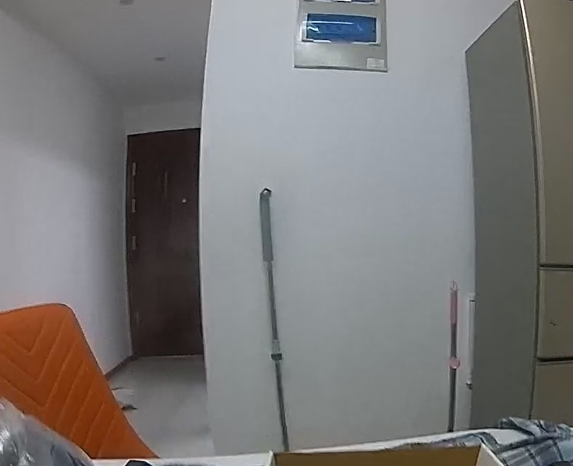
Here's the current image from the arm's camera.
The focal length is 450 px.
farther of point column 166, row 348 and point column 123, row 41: Point column 166, row 348
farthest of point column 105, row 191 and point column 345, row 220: Point column 105, row 191
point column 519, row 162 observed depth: 1.1m
